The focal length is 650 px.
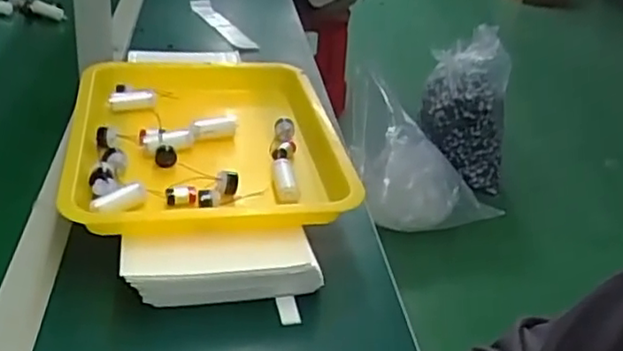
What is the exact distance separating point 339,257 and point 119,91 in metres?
0.327

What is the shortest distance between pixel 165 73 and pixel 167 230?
29.4 centimetres

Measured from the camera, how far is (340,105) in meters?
2.599

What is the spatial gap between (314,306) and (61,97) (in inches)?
39.25

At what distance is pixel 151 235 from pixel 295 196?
0.134 m

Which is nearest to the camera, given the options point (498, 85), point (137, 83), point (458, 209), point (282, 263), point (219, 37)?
point (282, 263)

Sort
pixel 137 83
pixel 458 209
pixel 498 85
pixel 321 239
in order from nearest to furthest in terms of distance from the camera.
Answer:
pixel 321 239 < pixel 137 83 < pixel 458 209 < pixel 498 85

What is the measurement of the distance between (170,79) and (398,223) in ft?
4.294

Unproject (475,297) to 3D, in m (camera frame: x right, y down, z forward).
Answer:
(0.519, 0.385, 2.062)

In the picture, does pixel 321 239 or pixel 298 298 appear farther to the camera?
pixel 321 239

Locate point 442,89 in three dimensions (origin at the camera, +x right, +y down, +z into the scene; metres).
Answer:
(0.450, -0.292, 2.231)

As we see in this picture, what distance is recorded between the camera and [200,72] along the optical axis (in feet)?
2.593

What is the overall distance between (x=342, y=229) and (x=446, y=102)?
1633 mm

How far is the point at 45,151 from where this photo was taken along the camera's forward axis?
58.53 inches

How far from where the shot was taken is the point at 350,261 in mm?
615

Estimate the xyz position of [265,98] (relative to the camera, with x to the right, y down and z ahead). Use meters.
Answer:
(-0.060, -0.099, 0.842)

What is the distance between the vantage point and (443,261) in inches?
79.15

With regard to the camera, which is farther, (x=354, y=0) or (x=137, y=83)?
(x=354, y=0)

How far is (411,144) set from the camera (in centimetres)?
206.1

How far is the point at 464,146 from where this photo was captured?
7.502 ft

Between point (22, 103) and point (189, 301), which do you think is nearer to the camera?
point (189, 301)

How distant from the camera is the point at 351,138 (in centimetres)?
217.9

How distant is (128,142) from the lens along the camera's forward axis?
666 millimetres
